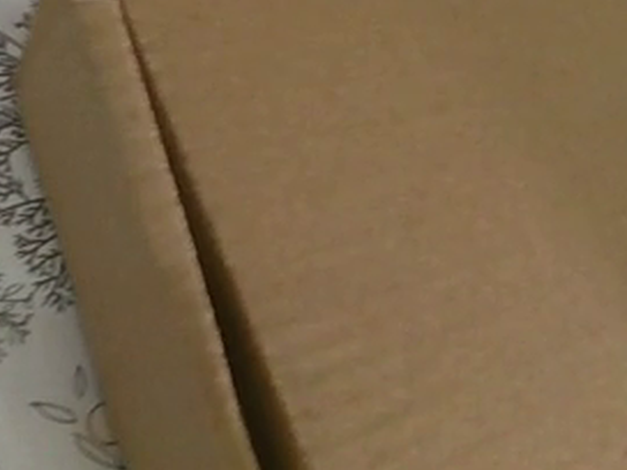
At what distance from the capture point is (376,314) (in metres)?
0.128

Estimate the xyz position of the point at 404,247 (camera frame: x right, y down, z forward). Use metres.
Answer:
(0.013, 0.002, 0.135)

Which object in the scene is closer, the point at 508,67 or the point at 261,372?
the point at 261,372

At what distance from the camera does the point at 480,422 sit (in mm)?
130

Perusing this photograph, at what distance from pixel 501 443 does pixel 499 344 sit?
0.015 m

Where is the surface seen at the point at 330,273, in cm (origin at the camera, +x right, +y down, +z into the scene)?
(0.2, 0.5, 12.6)

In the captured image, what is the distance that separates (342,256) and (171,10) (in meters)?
0.043

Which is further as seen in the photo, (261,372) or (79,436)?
(79,436)

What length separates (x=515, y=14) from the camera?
0.543 ft

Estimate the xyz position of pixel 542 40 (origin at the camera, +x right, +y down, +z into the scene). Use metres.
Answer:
(0.040, -0.034, 0.167)

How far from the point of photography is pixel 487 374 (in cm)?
13.4

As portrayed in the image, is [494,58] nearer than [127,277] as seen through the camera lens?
No

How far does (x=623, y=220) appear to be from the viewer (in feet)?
0.528

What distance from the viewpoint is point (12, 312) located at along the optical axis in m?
0.141

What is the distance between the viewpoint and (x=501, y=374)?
135 mm

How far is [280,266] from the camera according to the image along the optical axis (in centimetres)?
12.3

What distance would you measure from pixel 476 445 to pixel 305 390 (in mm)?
27

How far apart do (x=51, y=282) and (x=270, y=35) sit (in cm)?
5.4

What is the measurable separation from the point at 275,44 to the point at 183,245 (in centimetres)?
3.7

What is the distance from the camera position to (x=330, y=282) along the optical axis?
12.6 centimetres

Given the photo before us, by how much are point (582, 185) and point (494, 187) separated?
19 mm
